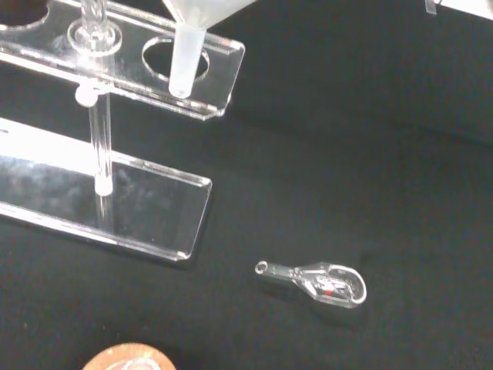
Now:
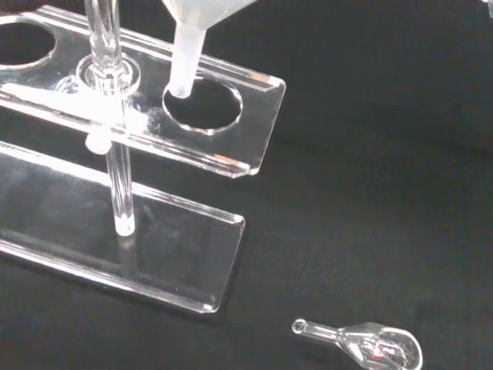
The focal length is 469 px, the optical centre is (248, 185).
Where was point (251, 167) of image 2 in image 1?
[218, 109]
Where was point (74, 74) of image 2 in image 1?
[65, 35]
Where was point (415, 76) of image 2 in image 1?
[360, 63]
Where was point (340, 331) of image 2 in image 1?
[296, 269]
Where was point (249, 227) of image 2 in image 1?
[215, 189]
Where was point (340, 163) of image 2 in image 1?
[295, 135]
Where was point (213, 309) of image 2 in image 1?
[186, 255]
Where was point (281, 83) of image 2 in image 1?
[241, 47]
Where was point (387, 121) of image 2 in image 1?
[336, 101]
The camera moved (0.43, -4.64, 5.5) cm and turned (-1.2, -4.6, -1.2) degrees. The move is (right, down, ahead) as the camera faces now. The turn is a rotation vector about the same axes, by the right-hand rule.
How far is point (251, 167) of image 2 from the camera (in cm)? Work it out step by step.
Same point in image 1: (218, 109)
Lens distortion: small
With the camera's turn undone = (218, 109) rotated by (1.2, 4.6, 1.2) degrees = (257, 99)
Parallax in y = 99 − 167 = -68 px
Pixels from centre = 99 − 185 = -86 px
Depth = (focal length × move down − pixels from centre × move ahead) ÷ parallax = (469 × (-4.64) − (-86) × 5.5) ÷ (-68) = (-2176.16 − (-473)) ÷ (-68) = -1703.16 ÷ (-68) = 25.0 cm
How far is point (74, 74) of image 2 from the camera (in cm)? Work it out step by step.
Same point in image 1: (65, 35)
Lens distortion: small
With the camera's turn undone = (65, 35) rotated by (1.2, 4.6, 1.2) degrees = (109, 25)
Parallax in y = 25 − 74 = -49 px
Pixels from centre = 25 − 185 = -160 px
Depth = (focal length × move down − pixels from centre × move ahead) ÷ parallax = (469 × (-4.64) − (-160) × 5.5) ÷ (-49) = (-2176.16 − (-880)) ÷ (-49) = -1296.16 ÷ (-49) = 26.5 cm
